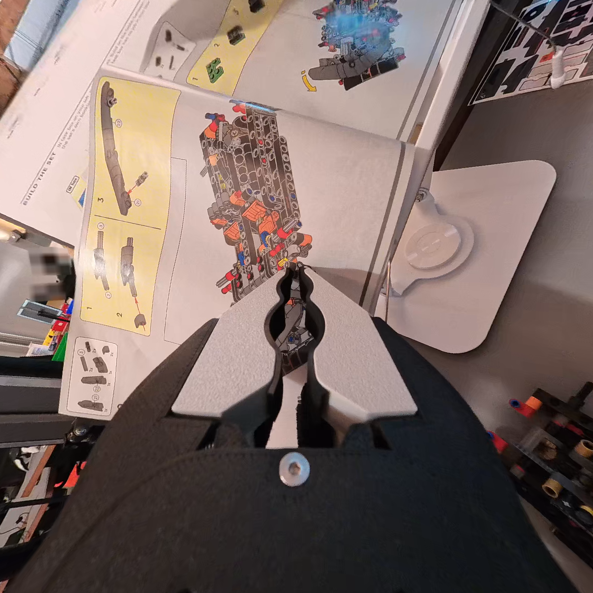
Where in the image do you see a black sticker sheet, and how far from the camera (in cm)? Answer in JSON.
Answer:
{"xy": [545, 44], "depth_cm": 30.6}

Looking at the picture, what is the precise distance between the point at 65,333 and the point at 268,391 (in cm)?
432.4

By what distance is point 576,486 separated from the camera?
0.526 ft

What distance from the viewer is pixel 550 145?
0.867 feet

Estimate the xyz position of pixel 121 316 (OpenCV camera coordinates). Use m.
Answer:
(-0.115, 0.013, 0.164)

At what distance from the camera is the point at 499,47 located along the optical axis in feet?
1.14

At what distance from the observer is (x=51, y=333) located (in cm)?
328.2

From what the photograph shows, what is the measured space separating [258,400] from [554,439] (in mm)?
233

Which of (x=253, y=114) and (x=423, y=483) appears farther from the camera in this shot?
(x=253, y=114)

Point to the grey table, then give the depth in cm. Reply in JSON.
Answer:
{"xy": [529, 128], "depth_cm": 28.4}

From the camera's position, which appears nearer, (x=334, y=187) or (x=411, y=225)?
(x=334, y=187)

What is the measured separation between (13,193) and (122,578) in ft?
0.83

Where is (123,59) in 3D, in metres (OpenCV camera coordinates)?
(-0.126, -0.172, 0.181)

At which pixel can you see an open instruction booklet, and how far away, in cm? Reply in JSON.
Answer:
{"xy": [282, 57], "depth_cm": 16.8}

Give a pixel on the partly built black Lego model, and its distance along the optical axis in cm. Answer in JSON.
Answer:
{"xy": [555, 449], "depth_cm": 17.9}

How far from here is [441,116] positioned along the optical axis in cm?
15.1

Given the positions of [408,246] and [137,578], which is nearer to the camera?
[137,578]

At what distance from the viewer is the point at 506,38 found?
1.134 ft

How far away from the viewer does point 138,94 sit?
0.14m

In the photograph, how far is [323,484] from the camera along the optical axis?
47mm

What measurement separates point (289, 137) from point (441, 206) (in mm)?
263
